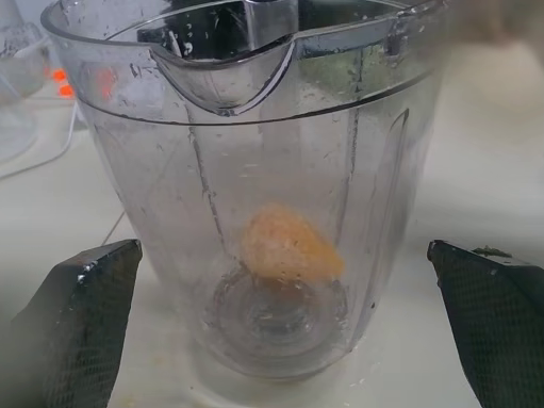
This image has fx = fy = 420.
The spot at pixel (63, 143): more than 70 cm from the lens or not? No
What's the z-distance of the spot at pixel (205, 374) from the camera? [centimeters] 21.5 cm
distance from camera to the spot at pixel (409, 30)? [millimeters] 91 mm
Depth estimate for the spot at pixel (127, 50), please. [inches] 3.3 in
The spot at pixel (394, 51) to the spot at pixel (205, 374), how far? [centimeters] 18.3 cm
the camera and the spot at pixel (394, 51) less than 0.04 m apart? No
